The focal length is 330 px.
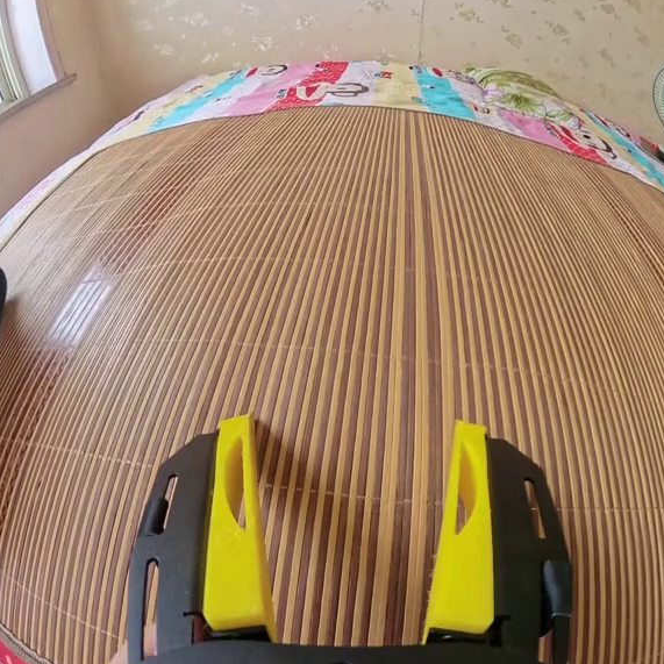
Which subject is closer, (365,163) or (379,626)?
(379,626)

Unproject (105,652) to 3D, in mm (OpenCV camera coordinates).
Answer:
(-130, 155, 91)

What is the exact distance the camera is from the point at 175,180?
43.5 centimetres

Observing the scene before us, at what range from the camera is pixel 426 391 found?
0.626 ft

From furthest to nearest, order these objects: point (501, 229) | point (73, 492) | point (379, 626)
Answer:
point (501, 229) > point (73, 492) > point (379, 626)

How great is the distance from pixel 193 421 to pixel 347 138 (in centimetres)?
46.8

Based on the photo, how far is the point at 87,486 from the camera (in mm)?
158

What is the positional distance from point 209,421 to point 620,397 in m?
0.288

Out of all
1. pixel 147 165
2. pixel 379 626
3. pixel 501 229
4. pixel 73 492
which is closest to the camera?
pixel 379 626

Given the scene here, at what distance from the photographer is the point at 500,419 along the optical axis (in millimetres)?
175

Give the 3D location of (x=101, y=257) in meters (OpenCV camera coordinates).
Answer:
(-0.261, -0.100, 0.329)

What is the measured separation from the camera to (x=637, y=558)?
10.7 centimetres

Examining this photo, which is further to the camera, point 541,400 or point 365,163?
point 365,163

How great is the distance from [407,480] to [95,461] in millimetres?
195

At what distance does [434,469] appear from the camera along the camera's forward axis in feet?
0.518

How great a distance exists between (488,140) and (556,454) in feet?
1.882

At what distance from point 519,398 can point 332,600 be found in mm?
163

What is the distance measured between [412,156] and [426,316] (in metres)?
0.311

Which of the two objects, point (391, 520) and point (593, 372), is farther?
point (593, 372)

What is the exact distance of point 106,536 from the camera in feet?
0.449

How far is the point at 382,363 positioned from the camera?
20.5 cm

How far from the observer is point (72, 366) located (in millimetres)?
226

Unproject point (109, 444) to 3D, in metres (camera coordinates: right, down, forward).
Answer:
(-0.146, 0.063, 0.176)
